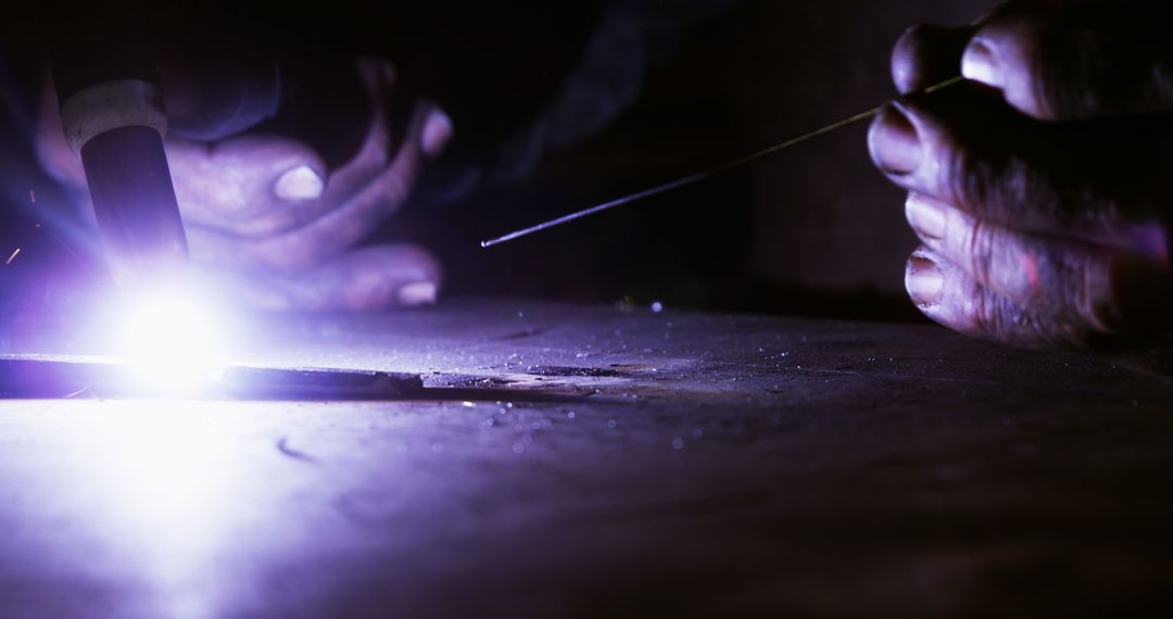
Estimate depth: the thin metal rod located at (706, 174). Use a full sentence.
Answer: The thin metal rod located at (706, 174) lies at roughly 42.3 centimeters from the camera.
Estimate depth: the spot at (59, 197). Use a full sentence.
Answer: The spot at (59, 197) lies at roughly 61.4 centimeters from the camera.
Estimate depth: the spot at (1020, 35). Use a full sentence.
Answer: The spot at (1020, 35) lies at roughly 37.3 centimeters from the camera.
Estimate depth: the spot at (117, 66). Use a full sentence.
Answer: The spot at (117, 66) lies at roughly 47.7 centimeters from the camera.
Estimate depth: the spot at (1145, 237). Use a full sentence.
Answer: The spot at (1145, 237) lies at roughly 36.0 centimeters from the camera.
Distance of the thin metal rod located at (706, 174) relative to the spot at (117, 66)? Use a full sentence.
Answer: The distance of the spot at (117, 66) from the thin metal rod located at (706, 174) is about 19.4 centimeters.
